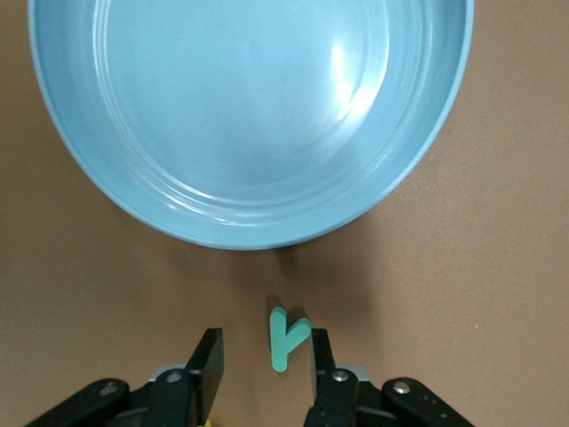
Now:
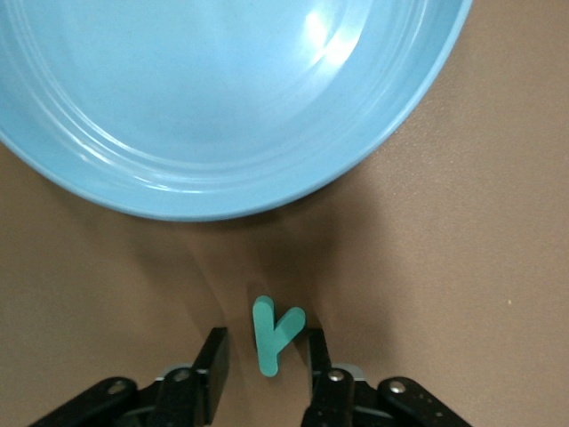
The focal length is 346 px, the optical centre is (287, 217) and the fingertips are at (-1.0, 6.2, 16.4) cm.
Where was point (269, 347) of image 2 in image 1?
[281, 349]
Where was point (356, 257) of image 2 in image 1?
[356, 283]
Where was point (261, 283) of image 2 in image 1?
[278, 297]
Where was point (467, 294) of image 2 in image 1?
[442, 318]
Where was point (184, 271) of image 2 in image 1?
[215, 284]
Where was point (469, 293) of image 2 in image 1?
[444, 316]
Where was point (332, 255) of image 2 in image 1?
[336, 280]
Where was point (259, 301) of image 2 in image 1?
[275, 311]
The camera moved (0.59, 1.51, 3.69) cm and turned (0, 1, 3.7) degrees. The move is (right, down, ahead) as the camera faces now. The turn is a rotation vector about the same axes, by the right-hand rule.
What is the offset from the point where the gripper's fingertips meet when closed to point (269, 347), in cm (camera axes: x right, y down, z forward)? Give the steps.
In image 1: (281, 349)
Lens distortion: small
With the camera's turn undone = (281, 349) rotated by (0, -1, -3.7) degrees = (283, 349)
Shift in x = 283 - 269 = 14 px
Pixels from centre = 283 - 287 = -4 px
Depth = (focal length * move right - pixels from centre * move ahead) / shift = (346 * 0.59 - (-4) * 3.69) / 14 = (204.14 - (-14.76)) / 14 = 218.9 / 14 = 15.6 cm
Right of the camera = (x - centre x) * depth / focal length = (269 - 287) * 15.6 / 346 = -0.8 cm
Down from the camera = (y - centre y) * depth / focal length = (347 - 217) * 15.6 / 346 = 5.9 cm
Offset = (right, down, depth) - fingertips = (-0.8, 5.9, 15.6) - (-1.0, 6.2, 16.4) = (0.2, -0.3, -0.8) cm
Would closing now pinch that exact spot? yes
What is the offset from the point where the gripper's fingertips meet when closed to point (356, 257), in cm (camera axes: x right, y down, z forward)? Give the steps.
In image 1: (356, 283)
Lens distortion: small
With the camera's turn undone = (356, 283) rotated by (0, -1, -3.7) degrees = (354, 278)
Shift in y = 278 - 257 = 21 px
Pixels from centre = 278 - 217 = 61 px
Depth = (focal length * move down - pixels from centre * move ahead) / shift = (346 * 1.51 - 61 * 3.69) / 21 = (522.46 - 225.09) / 21 = 297.37 / 21 = 14.2 cm
Right of the camera = (x - centre x) * depth / focal length = (356 - 287) * 14.2 / 346 = 2.8 cm
Down from the camera = (y - centre y) * depth / focal length = (257 - 217) * 14.2 / 346 = 1.6 cm
Offset = (right, down, depth) - fingertips = (2.8, 1.6, 14.2) - (-1.0, 6.2, 16.4) = (3.8, -4.6, -2.2) cm
Would closing now pinch that exact spot? no
